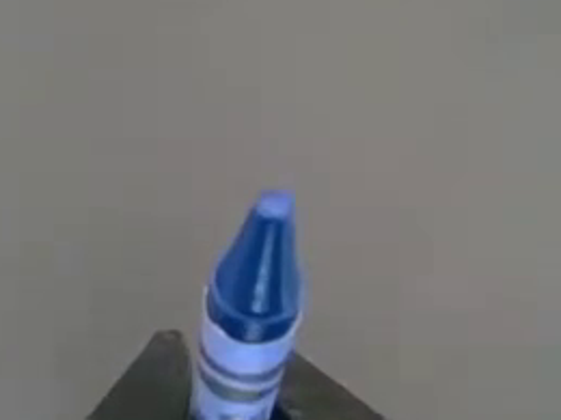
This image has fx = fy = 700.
[INFO] depth to the blue crayon @ (244,304) (centimeters): 7.4
[INFO] depth to the surface at (367,164) (centimeters): 22.2
[INFO] depth to the surface at (501,242) (centimeters): 22.5
[INFO] depth to the surface at (380,257) (centimeters): 22.0
[INFO] depth to the surface at (305,322) (centimeters): 21.5
[INFO] depth to the surface at (421,210) (centimeters): 22.3
[INFO] sensor-to-surface at (149,50) distance (centimeters): 21.6
[INFO] the surface at (421,210) / the blue crayon @ (244,304) distance (centimeters): 15.5
